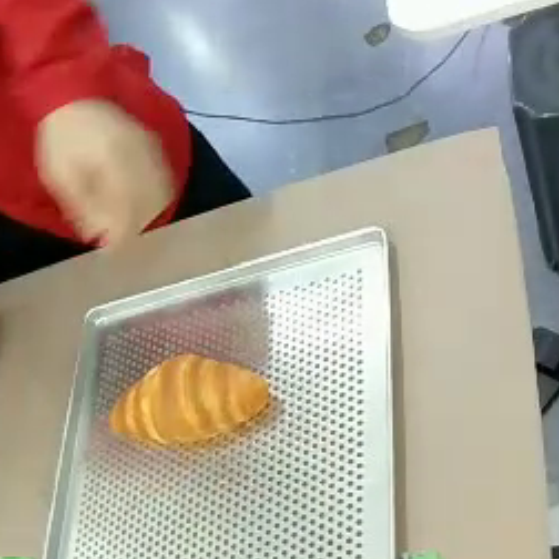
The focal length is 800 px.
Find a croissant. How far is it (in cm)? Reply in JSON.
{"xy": [187, 400], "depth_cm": 60.2}
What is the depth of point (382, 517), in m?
0.516
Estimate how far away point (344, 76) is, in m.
2.080
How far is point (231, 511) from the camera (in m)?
0.585
